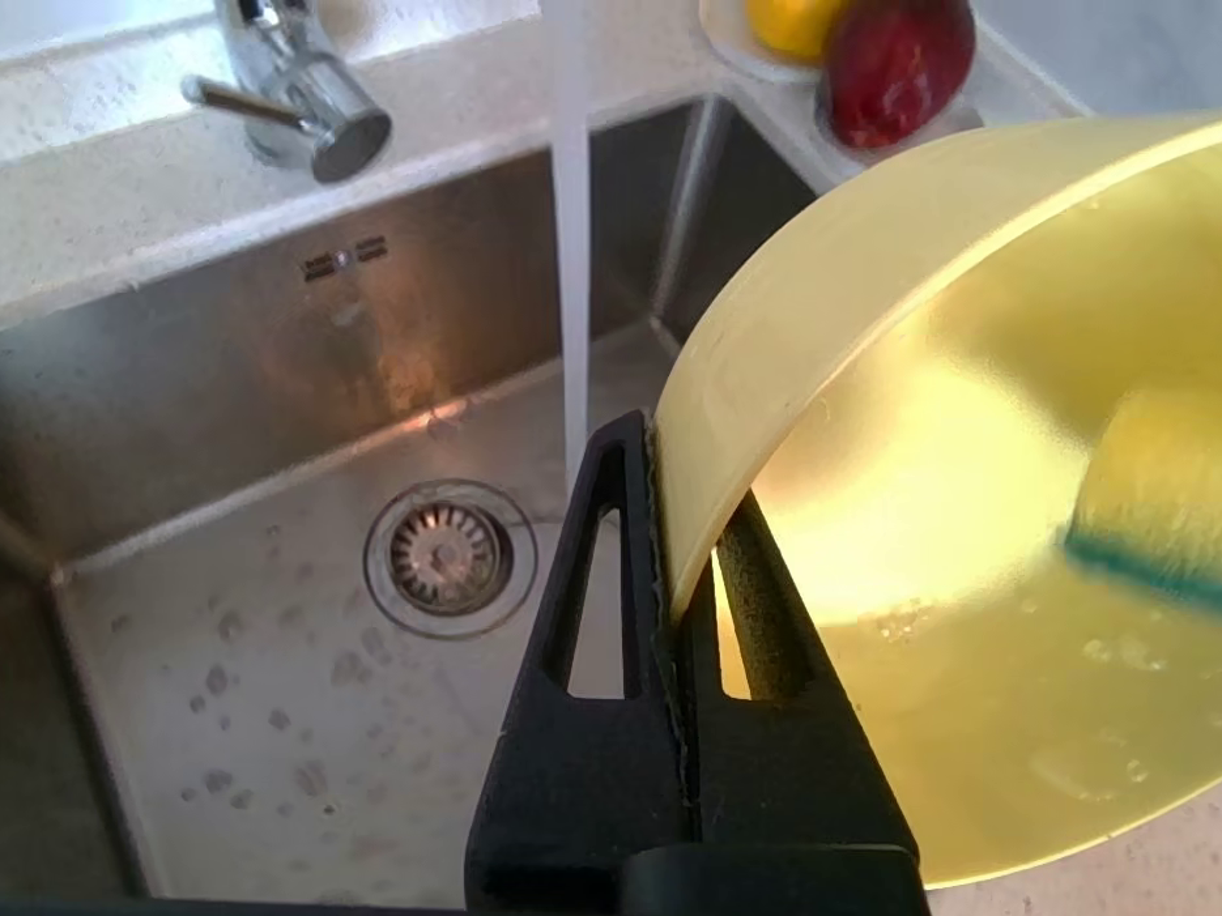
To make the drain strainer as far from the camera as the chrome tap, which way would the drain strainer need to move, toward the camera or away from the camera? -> Toward the camera
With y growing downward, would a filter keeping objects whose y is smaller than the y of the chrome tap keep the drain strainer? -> No
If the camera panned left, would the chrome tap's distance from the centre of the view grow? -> No
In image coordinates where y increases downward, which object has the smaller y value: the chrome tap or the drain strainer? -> The chrome tap
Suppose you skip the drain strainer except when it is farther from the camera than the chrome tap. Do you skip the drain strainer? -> No
